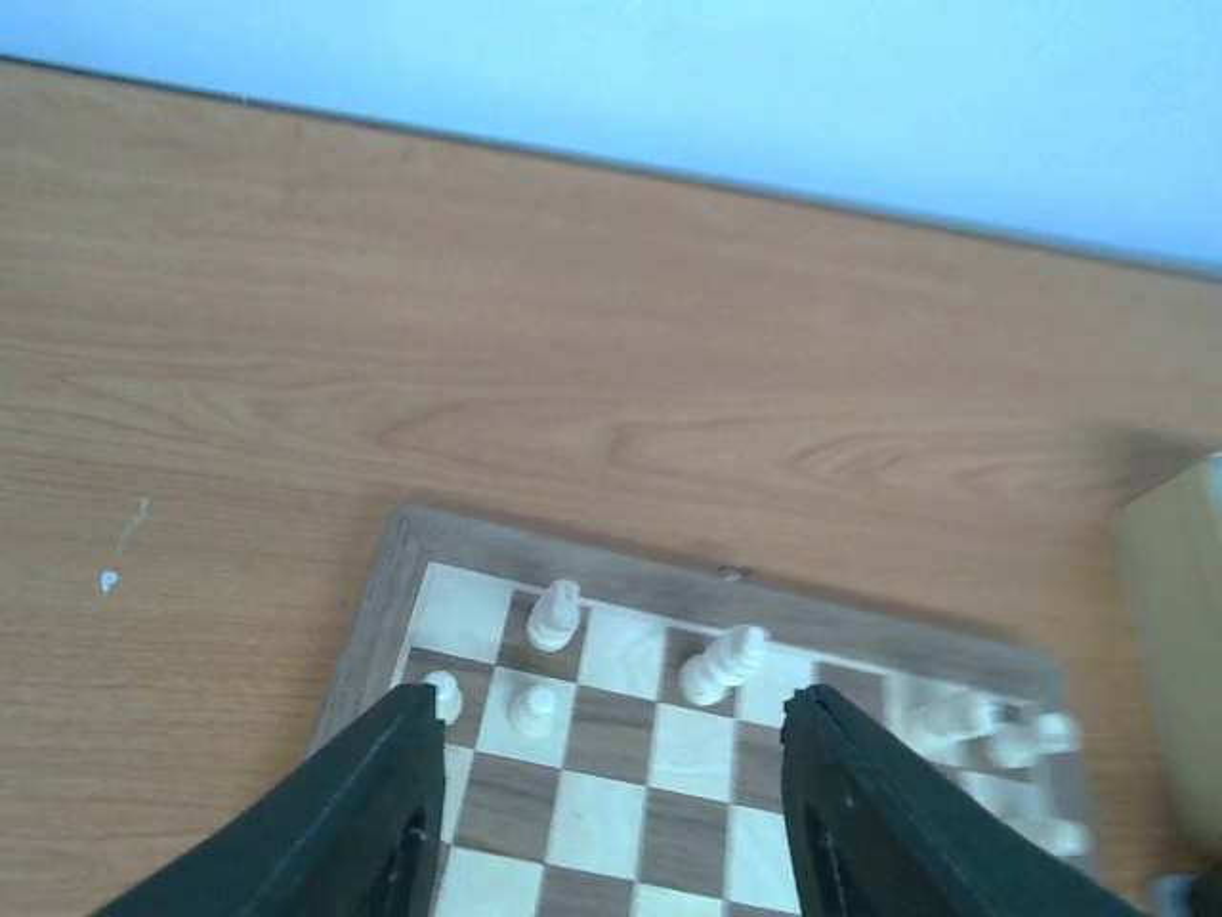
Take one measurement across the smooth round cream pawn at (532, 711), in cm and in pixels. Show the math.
Real span ≈ 1.8 cm
Edges: (528, 735), (537, 685)
Span in pixels = √((537 − 528)² + (735 − 685)²) = 51 px
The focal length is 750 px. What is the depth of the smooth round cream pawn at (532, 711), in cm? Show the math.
Depth = focal length × real span ÷ span in pixels = 750 × 1.8 ÷ 51 = 26.5 cm
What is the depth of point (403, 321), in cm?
37.0
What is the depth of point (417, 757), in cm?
8.7
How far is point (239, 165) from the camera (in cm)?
40.2
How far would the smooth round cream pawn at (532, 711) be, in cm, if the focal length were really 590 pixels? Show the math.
Depth = focal length × real span ÷ span in pixels = 590 × 1.8 ÷ 51 = 20.8 cm
